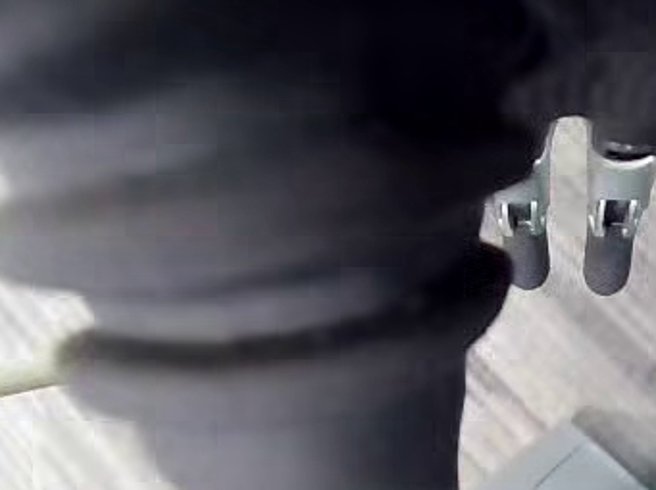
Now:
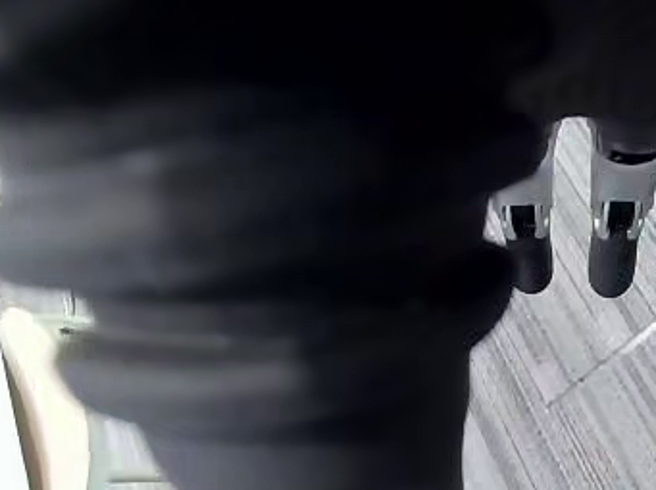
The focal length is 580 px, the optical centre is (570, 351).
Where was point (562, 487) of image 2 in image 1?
hidden
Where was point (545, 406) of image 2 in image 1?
hidden
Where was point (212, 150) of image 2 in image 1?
on the gripper
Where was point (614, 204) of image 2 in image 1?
on the gripper
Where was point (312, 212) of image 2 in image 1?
on the gripper
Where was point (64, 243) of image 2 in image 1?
on the gripper
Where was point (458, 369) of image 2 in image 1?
on the gripper
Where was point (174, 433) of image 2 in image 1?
on the gripper
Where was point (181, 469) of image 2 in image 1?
on the gripper
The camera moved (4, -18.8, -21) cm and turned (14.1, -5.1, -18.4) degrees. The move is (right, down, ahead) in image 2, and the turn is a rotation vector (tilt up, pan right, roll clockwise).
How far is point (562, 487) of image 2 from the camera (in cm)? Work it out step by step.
Match in image 1: hidden, so can't triangulate
Depth by eye ≈ 70.3 cm
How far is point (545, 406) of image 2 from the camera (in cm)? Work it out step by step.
Match in image 1: hidden, so can't triangulate
Depth by eye ≈ 72.4 cm
